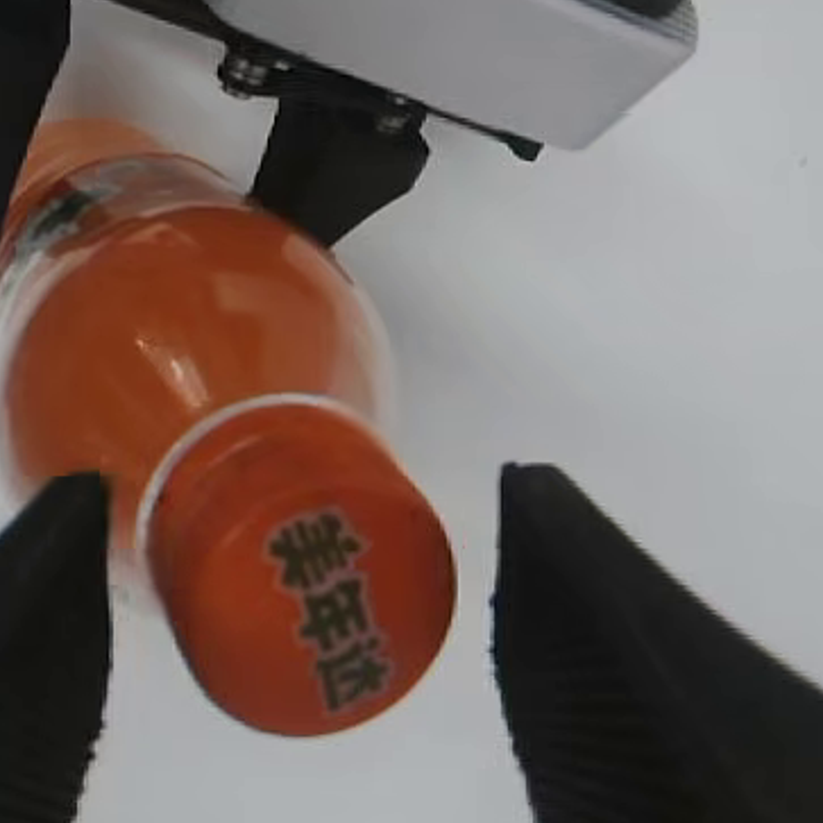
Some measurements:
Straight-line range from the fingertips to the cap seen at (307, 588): 1.0 centimetres.
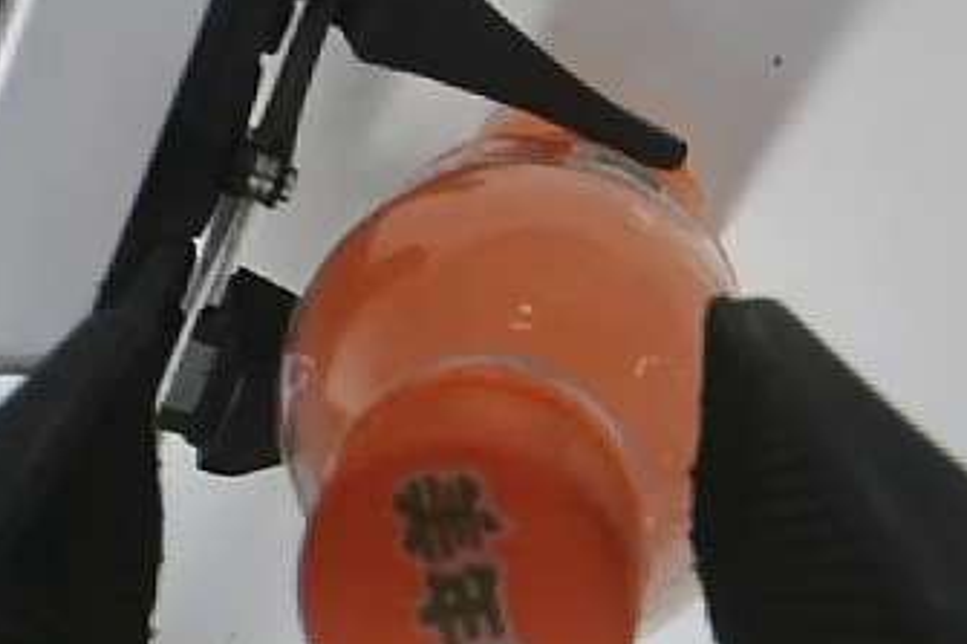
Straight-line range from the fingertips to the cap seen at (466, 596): 1.5 centimetres.
